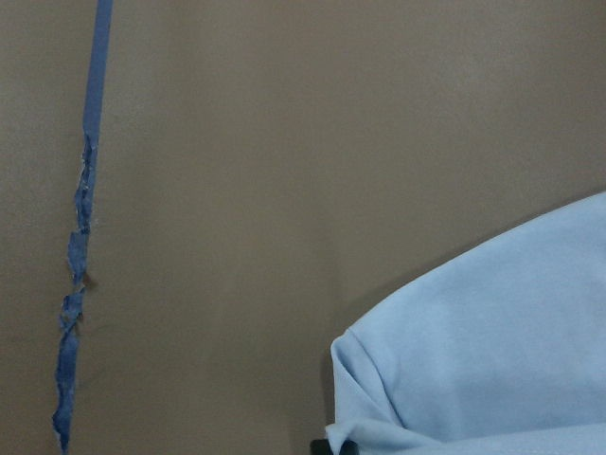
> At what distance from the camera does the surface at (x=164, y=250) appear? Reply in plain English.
The surface at (x=164, y=250) lies at roughly 8.8 in from the camera.
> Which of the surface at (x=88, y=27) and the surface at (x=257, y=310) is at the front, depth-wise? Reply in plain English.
Checking the surface at (x=88, y=27) against the surface at (x=257, y=310), the one with less depth is the surface at (x=257, y=310).
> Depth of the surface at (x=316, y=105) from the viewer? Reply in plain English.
The surface at (x=316, y=105) appears at a camera distance of 9.5 in.
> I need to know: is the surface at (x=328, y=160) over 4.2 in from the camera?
Yes.
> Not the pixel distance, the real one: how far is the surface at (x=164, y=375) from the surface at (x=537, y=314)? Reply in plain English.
The surface at (x=537, y=314) lies at a distance from the surface at (x=164, y=375) of about 6.9 in.
